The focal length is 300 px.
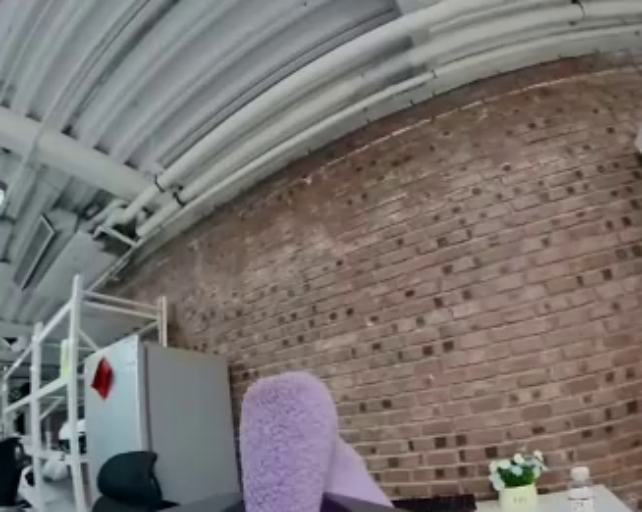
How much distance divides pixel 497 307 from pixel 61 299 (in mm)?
3677

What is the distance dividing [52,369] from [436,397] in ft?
11.118

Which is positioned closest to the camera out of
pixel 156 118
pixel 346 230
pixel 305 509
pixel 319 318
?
pixel 305 509

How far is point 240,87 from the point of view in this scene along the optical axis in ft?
5.573

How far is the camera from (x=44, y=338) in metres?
1.511

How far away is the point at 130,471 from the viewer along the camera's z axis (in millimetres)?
633

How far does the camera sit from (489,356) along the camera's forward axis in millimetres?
980

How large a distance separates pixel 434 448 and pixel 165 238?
7.328ft

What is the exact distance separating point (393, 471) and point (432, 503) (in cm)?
20.2

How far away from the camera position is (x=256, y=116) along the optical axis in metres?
1.438

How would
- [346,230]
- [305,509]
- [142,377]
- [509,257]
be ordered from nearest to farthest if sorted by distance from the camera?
[305,509] → [142,377] → [509,257] → [346,230]

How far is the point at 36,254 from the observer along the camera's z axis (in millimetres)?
1858

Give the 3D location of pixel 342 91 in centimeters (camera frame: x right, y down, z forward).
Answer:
(11.1, -79.6, 143.6)

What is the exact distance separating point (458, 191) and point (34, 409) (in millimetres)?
2841

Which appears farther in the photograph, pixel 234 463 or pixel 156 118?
pixel 156 118

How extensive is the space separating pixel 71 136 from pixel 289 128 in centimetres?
142.2

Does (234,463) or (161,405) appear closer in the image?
(161,405)

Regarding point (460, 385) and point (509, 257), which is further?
point (509, 257)

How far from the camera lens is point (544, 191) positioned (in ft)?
3.691

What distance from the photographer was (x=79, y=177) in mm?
1650

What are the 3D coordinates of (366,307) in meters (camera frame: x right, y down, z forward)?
(0.196, 0.213, 1.264)

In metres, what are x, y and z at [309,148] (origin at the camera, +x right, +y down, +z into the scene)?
(-0.061, -0.625, 1.758)

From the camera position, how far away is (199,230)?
2006mm
